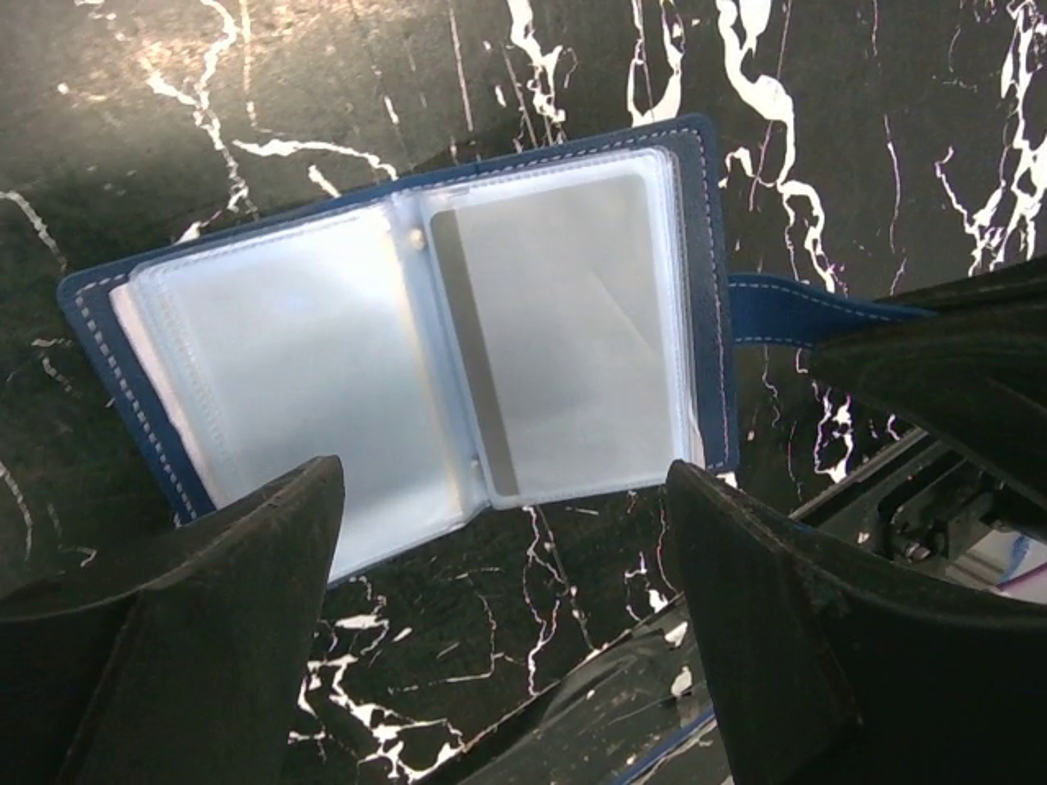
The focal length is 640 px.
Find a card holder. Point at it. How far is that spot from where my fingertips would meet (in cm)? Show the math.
Where the fingertips would meet: at (503, 476), depth ≈ 14.9 cm
Card holder: at (481, 334), depth ≈ 17.0 cm
Forward = object depth − fingertip depth = 17.0 − 14.9 = 2.1 cm
Right of the fingertips ≈ -0.6 cm
Down from the fingertips ≈ -3.5 cm
Distance = √(forward² + right² + down²) = √(2.1² + (-0.6)² + (-3.5)²) = 4.1 cm
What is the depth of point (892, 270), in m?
0.26
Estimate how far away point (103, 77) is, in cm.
13.2
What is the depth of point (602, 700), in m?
0.27
